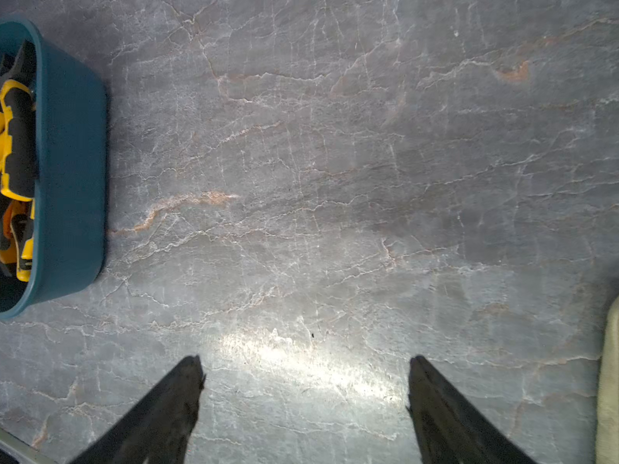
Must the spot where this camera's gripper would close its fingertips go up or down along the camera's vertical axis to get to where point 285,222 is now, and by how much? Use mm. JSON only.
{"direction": "up", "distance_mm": 56}

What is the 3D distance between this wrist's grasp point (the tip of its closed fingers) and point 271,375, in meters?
0.140

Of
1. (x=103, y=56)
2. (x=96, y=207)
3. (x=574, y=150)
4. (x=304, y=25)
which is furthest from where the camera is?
(x=103, y=56)

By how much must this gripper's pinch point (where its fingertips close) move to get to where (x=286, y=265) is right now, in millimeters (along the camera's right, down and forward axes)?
(-17, -23, 119)

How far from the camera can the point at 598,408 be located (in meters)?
0.165

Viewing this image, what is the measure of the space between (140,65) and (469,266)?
34.4cm

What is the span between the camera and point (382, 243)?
19.6 centimetres

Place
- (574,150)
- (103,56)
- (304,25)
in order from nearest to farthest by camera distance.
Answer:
(574,150) → (304,25) → (103,56)

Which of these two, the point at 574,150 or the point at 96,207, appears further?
the point at 96,207

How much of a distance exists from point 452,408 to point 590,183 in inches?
7.07

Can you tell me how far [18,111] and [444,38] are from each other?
339 millimetres

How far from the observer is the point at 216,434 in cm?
23.1

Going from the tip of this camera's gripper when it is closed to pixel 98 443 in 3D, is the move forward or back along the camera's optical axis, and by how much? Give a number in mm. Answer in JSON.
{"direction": "back", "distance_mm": 37}

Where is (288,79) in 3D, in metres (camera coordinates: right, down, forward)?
(-0.018, -0.119, 0.215)

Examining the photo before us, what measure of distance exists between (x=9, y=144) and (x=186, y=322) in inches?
7.66

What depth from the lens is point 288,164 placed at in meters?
0.215

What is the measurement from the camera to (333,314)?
8.09 inches

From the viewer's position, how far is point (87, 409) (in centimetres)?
27.1

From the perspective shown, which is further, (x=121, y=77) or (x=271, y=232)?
(x=121, y=77)

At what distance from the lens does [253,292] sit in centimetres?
22.2

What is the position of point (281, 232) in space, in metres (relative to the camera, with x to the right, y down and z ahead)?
(-0.024, 0.000, 0.217)

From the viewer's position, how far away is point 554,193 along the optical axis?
171 millimetres

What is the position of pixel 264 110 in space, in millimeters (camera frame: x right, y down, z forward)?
(-39, -98, 221)

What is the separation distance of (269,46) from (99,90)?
18.2cm

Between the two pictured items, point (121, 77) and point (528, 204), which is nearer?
point (528, 204)

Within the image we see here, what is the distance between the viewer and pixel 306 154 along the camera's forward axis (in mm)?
211

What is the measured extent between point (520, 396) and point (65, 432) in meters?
0.429
